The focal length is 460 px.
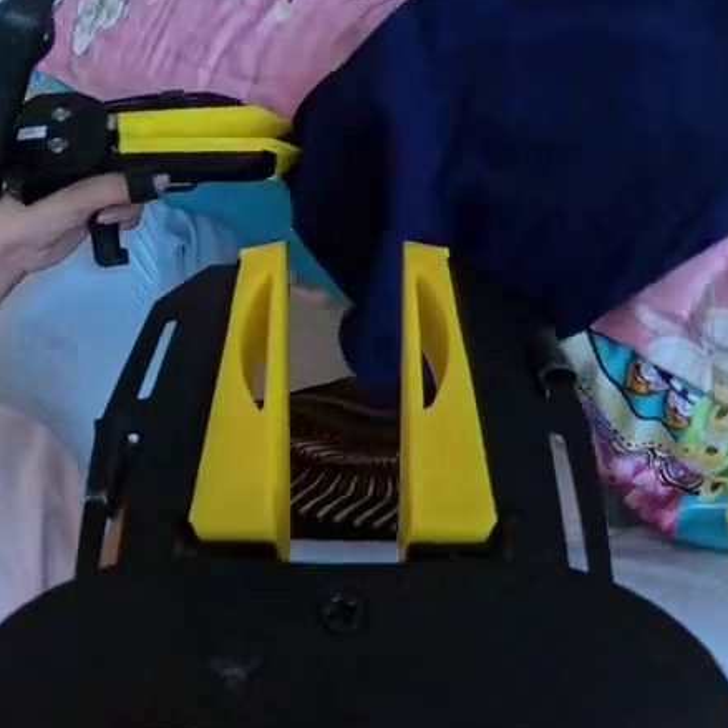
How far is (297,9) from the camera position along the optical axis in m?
0.283

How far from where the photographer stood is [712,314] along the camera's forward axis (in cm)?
19.4

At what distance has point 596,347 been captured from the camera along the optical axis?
237 mm

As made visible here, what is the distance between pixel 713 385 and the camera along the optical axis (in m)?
0.206

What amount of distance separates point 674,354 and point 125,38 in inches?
22.92

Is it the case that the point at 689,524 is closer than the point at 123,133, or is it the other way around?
the point at 123,133

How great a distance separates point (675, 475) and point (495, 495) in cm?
27.0

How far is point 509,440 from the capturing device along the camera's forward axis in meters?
0.076

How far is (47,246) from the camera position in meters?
0.236

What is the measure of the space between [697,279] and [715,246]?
0.064 ft

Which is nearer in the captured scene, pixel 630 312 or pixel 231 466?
pixel 231 466

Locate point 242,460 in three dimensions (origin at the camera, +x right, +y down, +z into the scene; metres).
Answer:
(-0.019, 0.016, 0.073)

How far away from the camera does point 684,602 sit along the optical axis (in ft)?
0.738

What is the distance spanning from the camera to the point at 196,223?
18.21 inches

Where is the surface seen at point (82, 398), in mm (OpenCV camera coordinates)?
(-220, 37, 332)

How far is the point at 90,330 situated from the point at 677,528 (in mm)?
474

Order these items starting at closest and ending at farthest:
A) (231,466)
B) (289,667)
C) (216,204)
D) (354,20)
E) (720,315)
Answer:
(289,667) → (231,466) → (720,315) → (354,20) → (216,204)

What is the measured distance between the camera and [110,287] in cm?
38.9

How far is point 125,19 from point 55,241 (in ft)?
1.181

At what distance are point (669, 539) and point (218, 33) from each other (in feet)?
1.750

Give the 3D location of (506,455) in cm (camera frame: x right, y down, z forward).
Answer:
(2.3, 1.5, 7.4)

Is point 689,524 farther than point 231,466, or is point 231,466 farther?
point 689,524

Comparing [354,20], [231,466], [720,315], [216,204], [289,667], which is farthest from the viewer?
[216,204]
